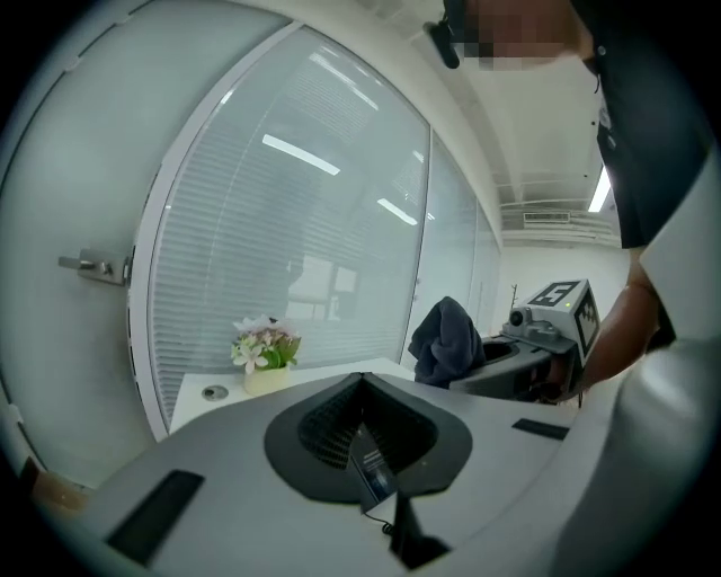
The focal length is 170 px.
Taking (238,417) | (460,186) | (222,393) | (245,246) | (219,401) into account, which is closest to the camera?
(238,417)

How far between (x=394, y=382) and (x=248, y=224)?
0.533m

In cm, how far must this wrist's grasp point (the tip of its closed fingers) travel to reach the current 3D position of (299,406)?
5.8

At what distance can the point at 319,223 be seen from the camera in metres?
0.560

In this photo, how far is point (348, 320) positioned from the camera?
690 millimetres

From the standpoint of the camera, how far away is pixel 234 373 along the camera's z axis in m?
0.417

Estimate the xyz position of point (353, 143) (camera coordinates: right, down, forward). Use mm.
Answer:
(-25, -609, 581)

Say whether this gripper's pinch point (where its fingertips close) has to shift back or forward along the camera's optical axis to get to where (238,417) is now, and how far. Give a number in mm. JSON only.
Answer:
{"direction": "back", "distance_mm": 59}

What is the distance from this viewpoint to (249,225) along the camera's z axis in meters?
0.427

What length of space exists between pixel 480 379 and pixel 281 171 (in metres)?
0.658

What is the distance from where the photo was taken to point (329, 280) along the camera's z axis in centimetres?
61.5

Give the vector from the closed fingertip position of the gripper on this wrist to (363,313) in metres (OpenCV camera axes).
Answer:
(0.009, 0.052, 0.621)

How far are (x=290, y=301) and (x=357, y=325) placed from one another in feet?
1.011

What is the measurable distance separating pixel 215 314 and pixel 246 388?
220 millimetres

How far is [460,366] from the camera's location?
12.4cm

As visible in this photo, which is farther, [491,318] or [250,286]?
[491,318]

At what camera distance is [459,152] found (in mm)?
1258

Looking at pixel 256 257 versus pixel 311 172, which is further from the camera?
pixel 311 172

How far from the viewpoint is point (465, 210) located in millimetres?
1356

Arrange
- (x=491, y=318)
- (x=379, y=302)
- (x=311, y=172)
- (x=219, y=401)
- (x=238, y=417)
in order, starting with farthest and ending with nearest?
(x=491, y=318) → (x=379, y=302) → (x=311, y=172) → (x=219, y=401) → (x=238, y=417)

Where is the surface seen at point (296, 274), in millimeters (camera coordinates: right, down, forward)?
(-205, -50, 539)

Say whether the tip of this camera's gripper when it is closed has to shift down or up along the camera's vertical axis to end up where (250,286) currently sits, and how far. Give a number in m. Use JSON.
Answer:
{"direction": "up", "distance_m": 0.062}

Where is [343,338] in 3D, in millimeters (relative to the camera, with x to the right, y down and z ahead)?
(-67, 202, 680)

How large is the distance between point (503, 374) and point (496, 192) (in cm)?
360.2

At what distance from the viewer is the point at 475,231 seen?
155.3 cm

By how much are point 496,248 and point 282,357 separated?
123.25 inches

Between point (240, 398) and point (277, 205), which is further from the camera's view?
point (277, 205)
